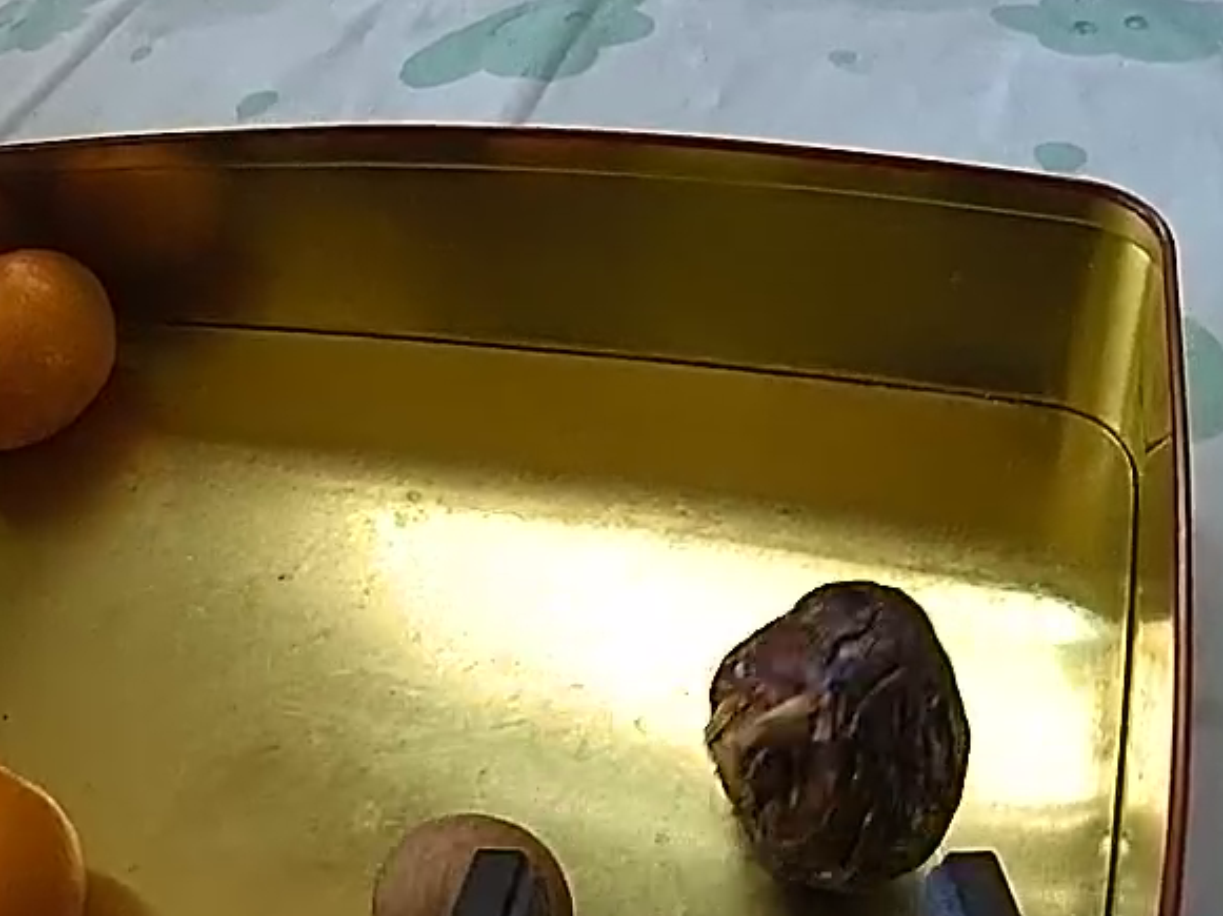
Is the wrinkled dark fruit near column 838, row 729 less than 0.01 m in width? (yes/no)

no

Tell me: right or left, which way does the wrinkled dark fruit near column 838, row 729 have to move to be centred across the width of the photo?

left

